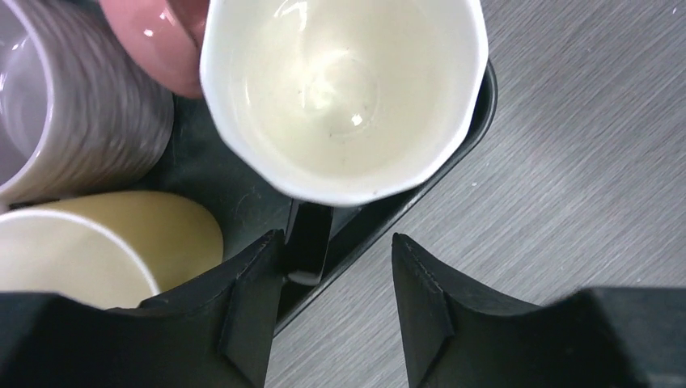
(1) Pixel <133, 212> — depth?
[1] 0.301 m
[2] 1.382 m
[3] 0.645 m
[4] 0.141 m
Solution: 4
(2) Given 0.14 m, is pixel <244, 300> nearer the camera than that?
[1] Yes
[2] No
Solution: 1
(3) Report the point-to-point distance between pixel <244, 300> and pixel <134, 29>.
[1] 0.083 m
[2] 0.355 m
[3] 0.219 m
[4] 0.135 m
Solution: 1
